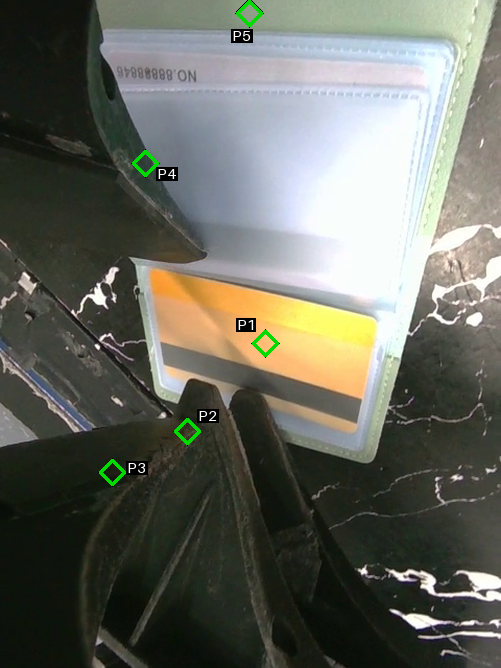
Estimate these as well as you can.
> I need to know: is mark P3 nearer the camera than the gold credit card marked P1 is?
Yes
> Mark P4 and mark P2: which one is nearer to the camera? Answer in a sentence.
When mark P4 and mark P2 are compared by distance to the camera, the closer is mark P4.
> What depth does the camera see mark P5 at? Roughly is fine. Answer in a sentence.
From the lens, mark P5 is about 12 cm away.
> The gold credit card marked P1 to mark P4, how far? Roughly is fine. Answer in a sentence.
The gold credit card marked P1 and mark P4 are 8 cm apart.
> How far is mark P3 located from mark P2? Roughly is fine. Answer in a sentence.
Mark P3 and mark P2 are 5 cm apart.
